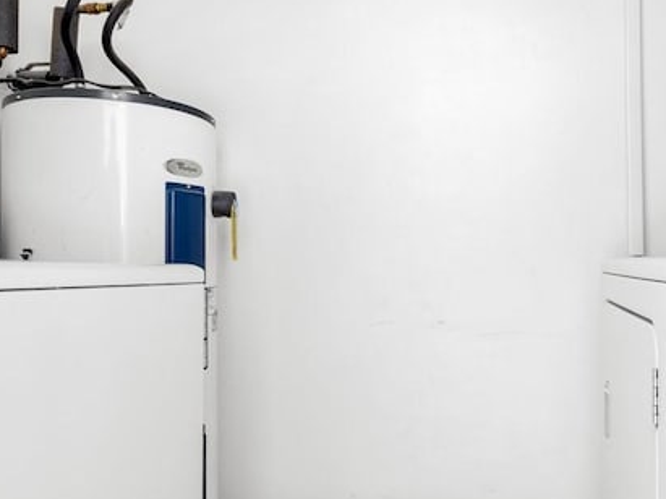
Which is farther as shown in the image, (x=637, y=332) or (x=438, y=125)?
(x=438, y=125)

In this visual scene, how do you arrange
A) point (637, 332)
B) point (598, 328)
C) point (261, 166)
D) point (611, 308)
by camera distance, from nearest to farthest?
point (637, 332) → point (611, 308) → point (598, 328) → point (261, 166)

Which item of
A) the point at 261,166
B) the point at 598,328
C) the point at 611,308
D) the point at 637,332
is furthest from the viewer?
the point at 261,166

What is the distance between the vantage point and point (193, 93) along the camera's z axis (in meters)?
1.63

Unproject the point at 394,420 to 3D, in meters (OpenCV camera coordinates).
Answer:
(0.16, 0.43, 1.45)

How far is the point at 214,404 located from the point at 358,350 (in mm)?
371

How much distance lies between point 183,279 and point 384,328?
1.87 ft

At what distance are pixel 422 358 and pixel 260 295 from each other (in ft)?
1.51

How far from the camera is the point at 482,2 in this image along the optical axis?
141cm

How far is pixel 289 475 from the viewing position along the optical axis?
4.99ft

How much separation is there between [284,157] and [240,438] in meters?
0.75

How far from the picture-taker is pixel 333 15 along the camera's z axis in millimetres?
1523

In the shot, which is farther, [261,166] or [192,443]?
[261,166]

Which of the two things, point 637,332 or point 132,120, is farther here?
point 132,120

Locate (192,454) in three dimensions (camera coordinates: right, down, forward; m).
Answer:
(-0.26, 0.38, 1.10)

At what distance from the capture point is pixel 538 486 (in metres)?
1.33

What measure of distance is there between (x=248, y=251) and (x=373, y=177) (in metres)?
0.39

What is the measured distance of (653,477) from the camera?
2.21ft

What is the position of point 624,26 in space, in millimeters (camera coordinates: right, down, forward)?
(689, -527, 1309)

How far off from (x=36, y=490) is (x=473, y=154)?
1.11 m

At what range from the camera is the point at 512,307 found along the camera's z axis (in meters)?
1.37

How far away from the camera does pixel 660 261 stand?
681 millimetres

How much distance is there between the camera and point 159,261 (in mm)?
1225
